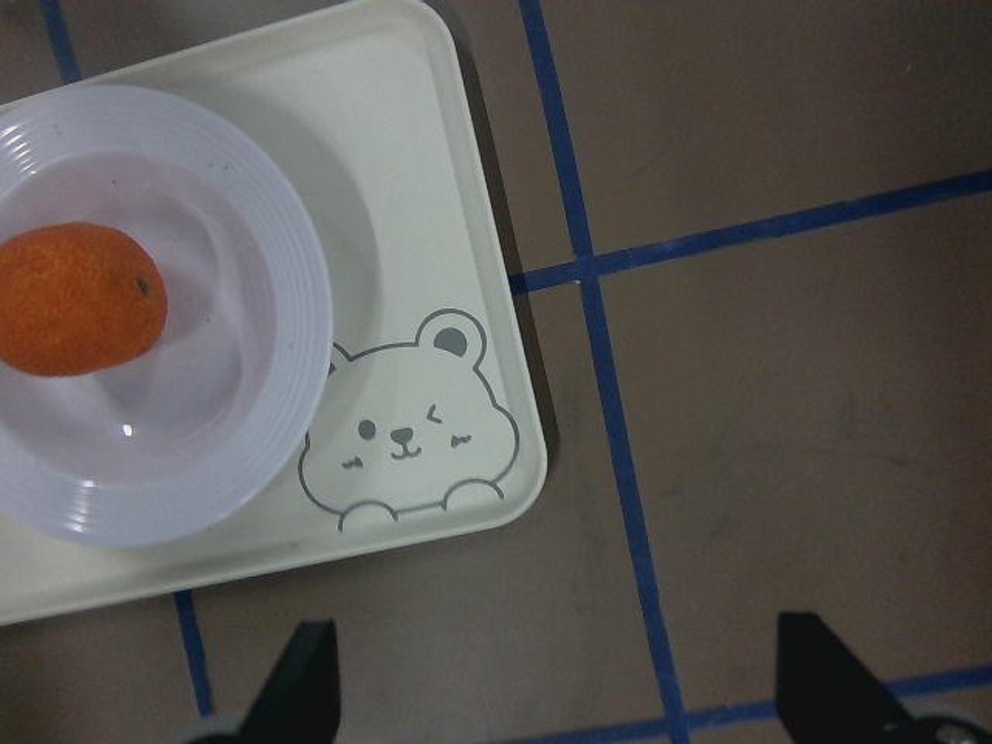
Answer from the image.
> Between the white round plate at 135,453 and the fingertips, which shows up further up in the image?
In the image, the white round plate at 135,453 appears further up.
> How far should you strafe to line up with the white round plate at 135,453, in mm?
205 millimetres left, roughly.
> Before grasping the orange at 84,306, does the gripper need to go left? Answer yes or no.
yes
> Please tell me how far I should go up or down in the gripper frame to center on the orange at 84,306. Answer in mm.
Move 69 millimetres up.
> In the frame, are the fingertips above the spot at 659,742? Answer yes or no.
Yes.
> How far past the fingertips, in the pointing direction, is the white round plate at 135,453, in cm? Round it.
The white round plate at 135,453 is 22 centimetres ahead.
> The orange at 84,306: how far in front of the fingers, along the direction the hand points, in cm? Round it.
Looks like 16 centimetres.
